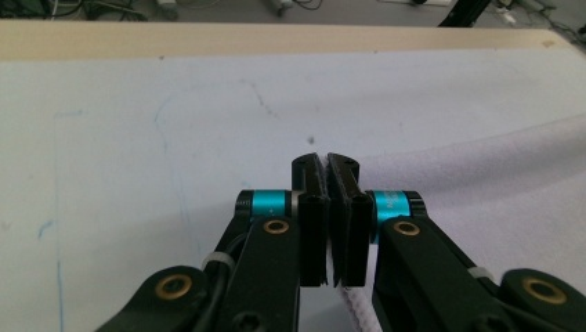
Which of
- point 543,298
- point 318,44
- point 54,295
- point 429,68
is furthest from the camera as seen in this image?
point 429,68

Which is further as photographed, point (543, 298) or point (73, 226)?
point (73, 226)

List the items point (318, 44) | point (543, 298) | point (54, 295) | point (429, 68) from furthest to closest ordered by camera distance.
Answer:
point (429, 68) → point (318, 44) → point (54, 295) → point (543, 298)

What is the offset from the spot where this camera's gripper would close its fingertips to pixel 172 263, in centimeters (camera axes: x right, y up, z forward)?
(-6.6, -3.8, 2.5)

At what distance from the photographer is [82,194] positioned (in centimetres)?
14.5

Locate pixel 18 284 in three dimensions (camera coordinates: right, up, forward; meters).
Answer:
(-0.110, -0.047, 0.119)

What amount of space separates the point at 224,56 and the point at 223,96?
1.77 inches

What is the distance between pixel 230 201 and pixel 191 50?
0.441 feet

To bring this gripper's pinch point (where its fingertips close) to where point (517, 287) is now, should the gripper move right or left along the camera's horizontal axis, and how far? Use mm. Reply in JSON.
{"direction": "right", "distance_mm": 31}

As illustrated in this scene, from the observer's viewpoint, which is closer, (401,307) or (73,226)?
(401,307)

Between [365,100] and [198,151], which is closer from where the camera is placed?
[198,151]

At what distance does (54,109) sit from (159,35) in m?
0.10

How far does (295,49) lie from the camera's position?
268mm

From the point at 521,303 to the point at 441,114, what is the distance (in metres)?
0.24

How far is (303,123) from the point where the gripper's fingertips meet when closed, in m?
0.11

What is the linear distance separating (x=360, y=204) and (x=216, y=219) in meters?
0.10

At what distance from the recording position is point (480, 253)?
0.620 ft

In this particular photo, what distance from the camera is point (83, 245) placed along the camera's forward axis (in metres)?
0.13

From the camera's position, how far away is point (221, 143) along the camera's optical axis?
0.18m

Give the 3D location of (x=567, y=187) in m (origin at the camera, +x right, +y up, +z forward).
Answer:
(0.231, -0.018, 0.250)

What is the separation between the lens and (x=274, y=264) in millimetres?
59

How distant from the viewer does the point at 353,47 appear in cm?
29.4

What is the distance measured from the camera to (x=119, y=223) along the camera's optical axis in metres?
0.14

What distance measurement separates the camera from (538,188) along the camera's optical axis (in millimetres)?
240

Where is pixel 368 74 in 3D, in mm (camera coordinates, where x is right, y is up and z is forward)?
(68, 84, 273)

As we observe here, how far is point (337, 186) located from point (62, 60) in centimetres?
20.4

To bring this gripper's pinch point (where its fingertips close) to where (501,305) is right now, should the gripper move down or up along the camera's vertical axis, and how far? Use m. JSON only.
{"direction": "down", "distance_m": 0.017}
